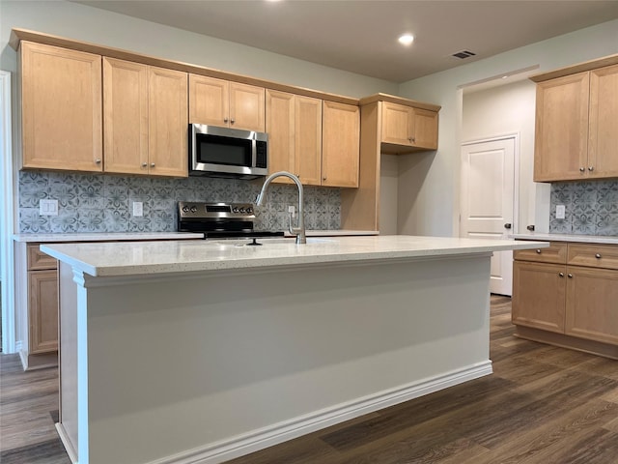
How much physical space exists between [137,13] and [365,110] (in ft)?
7.57

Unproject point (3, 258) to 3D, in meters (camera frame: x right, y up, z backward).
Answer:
(-2.19, -0.19, -3.26)

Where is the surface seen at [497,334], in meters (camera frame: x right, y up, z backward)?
(1.62, -0.88, -3.91)

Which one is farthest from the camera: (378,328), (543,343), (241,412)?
(543,343)

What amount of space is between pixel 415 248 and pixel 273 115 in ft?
8.32

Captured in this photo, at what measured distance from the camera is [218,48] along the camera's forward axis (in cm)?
415

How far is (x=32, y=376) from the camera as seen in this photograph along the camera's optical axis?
2.83 metres

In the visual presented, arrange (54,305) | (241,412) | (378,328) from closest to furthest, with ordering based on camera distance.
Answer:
(241,412) → (378,328) → (54,305)

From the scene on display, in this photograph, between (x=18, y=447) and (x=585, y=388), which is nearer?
(x=18, y=447)

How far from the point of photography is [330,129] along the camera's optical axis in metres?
4.56

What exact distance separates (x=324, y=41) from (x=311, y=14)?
1.86 feet

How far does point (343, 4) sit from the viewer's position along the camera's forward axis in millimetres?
3424

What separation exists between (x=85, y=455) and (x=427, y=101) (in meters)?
4.76

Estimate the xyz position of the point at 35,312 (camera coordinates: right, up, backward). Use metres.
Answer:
(-1.76, -0.52, -2.93)

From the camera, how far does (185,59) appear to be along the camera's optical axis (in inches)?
156

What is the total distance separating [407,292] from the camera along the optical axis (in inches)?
96.0

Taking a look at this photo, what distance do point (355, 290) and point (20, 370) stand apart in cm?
229

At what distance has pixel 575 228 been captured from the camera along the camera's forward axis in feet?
12.8

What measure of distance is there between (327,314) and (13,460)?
1.42 m

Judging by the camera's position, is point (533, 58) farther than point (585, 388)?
Yes

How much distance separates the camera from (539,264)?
3689 millimetres

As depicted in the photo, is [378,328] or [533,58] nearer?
[378,328]

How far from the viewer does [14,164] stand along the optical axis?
3.29 metres
